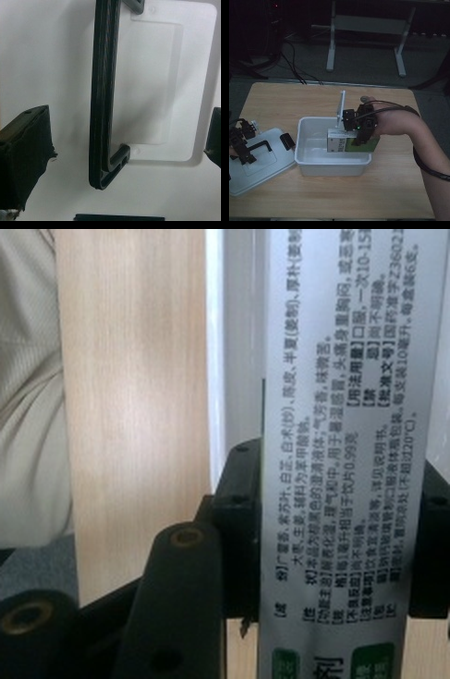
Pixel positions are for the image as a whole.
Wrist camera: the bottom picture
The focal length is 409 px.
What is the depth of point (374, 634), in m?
0.08
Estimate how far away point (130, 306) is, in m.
0.29
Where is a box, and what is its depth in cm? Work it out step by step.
Position in the image: (353, 398)
Edges: (262, 451), (425, 456)
Apparent span = √((425 − 262)² + (456 − 451)²) = 163 px
True span ≈ 2.8 cm
Depth = focal length × true span / apparent span = 409 × 2.8 / 163 = 7.0 cm
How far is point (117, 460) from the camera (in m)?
0.31
